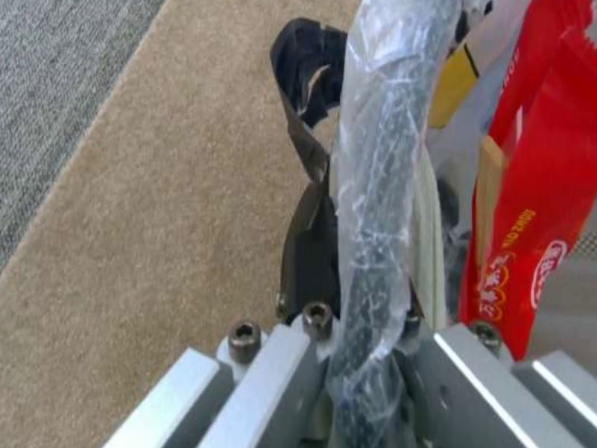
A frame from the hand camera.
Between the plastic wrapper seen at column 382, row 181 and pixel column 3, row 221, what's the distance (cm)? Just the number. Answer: 42.0
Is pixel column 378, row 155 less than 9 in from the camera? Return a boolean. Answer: true
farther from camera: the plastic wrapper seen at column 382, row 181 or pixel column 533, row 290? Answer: pixel column 533, row 290
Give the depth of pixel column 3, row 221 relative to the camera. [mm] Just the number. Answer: 367
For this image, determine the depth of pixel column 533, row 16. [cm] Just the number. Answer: 12.2
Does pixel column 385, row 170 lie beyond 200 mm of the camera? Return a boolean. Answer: false
